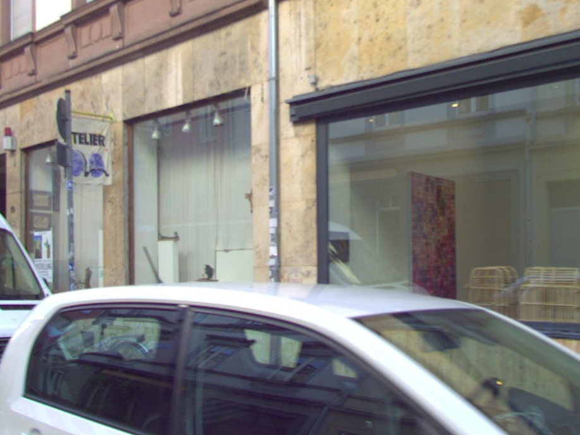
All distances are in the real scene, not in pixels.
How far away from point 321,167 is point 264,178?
773 mm

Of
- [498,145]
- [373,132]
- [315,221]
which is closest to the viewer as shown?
[315,221]

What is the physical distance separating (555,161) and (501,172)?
2.84 feet

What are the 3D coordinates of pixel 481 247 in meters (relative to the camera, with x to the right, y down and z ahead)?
(3.10, 0.49, 10.46)

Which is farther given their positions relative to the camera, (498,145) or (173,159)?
(498,145)

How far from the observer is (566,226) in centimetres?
1023

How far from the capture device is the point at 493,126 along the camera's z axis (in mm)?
11073

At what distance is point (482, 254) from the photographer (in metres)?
10.5

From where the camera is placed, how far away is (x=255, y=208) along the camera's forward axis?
27.2 ft

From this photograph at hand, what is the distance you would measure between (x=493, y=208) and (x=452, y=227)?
1.83 meters

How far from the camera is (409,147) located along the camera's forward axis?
28.6ft

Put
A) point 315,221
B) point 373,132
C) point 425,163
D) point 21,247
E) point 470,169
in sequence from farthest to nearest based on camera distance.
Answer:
point 470,169 > point 425,163 > point 373,132 > point 315,221 > point 21,247

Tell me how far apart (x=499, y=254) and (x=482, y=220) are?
756mm

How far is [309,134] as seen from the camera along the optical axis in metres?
6.78

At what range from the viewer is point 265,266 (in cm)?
716

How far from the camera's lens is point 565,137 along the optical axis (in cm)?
1033

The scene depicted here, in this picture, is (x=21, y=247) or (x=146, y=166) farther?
(x=146, y=166)

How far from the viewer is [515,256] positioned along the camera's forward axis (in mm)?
10711

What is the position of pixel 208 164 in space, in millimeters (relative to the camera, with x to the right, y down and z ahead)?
(-1152, -722, 8895)

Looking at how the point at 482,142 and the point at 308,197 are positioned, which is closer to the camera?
the point at 308,197

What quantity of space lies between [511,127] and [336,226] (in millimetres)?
5266

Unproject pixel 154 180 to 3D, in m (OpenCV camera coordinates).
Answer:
(-2.04, -0.54, 9.44)

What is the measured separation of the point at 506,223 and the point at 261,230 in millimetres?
4825
